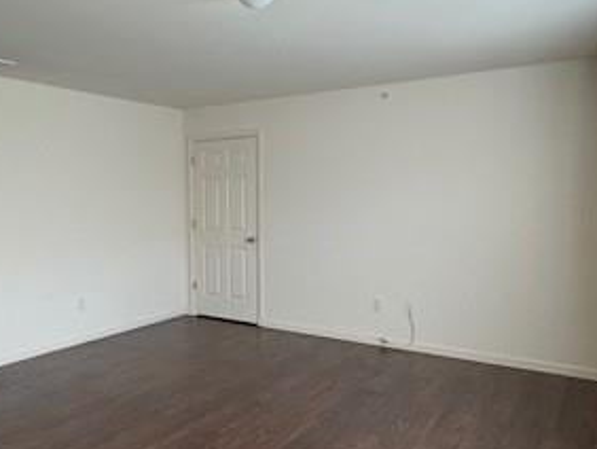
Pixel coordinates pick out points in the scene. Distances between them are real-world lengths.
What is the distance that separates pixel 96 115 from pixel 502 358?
4101 mm

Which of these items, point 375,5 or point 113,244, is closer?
point 375,5

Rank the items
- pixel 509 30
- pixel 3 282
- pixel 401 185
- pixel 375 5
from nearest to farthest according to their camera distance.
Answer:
pixel 375 5
pixel 509 30
pixel 3 282
pixel 401 185

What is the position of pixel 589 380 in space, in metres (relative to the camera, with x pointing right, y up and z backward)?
(2.05, -1.13, -4.60)

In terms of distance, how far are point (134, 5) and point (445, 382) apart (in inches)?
131

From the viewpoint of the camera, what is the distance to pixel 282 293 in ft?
19.1

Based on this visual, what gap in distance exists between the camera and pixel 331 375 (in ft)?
14.6

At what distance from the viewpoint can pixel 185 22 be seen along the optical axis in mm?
3079

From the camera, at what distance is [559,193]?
467cm

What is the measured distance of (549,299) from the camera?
472cm

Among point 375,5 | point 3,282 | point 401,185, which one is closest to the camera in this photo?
point 375,5

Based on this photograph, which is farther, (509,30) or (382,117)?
(382,117)

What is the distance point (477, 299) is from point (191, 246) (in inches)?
120

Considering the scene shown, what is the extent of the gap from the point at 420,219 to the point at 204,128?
8.26ft

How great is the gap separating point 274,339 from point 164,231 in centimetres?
173

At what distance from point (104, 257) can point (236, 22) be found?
306 centimetres

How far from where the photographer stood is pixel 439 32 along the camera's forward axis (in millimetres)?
3593

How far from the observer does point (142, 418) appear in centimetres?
347

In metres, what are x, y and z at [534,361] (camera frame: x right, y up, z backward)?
(1.75, -1.05, -4.79)

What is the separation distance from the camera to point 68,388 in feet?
12.8

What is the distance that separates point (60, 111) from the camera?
15.9 ft

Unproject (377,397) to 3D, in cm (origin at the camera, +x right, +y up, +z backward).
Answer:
(50, -117, -404)

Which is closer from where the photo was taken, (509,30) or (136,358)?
(509,30)
